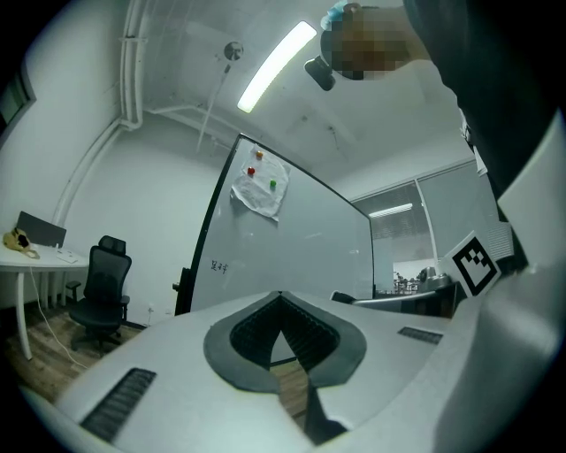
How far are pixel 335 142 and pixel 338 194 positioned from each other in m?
2.167

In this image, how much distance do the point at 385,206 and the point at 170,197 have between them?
321.8 centimetres

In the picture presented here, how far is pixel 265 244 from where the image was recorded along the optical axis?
18.29 inches

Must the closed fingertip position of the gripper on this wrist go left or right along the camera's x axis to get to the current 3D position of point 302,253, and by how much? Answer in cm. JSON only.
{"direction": "right", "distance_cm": 7.6}

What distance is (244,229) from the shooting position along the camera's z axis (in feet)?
1.419

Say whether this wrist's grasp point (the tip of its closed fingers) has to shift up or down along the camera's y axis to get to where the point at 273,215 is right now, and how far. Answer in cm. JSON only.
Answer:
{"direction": "up", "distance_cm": 9.8}

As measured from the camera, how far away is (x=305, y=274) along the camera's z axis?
1.753 feet

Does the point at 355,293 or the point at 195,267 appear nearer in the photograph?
the point at 195,267

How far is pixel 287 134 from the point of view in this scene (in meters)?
2.326

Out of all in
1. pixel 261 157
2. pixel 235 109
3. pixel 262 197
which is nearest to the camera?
pixel 262 197

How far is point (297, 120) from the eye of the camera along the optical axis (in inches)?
80.29

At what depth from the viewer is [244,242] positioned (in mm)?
423

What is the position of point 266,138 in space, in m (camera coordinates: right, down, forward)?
(-0.315, -1.833, 2.452)

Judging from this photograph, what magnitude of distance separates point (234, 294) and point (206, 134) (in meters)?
3.001

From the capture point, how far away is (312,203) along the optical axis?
662 mm

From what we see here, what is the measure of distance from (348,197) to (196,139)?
299.7 cm

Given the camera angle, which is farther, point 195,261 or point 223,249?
point 223,249

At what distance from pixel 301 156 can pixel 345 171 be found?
1067 millimetres

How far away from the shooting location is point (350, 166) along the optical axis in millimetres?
2244

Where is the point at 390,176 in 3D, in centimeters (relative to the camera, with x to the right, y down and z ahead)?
(162.4, -75.9, 160.7)

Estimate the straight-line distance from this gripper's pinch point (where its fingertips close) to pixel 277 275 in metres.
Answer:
0.372

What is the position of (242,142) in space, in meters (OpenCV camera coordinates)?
(-0.168, -0.367, 0.506)

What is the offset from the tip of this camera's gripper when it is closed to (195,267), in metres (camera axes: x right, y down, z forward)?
(-0.246, 0.059, 0.214)

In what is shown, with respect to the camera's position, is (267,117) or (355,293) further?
(267,117)

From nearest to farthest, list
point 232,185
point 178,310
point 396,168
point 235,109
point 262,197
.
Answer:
point 178,310, point 232,185, point 262,197, point 396,168, point 235,109

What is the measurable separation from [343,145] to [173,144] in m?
3.214

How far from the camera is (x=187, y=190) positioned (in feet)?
5.971
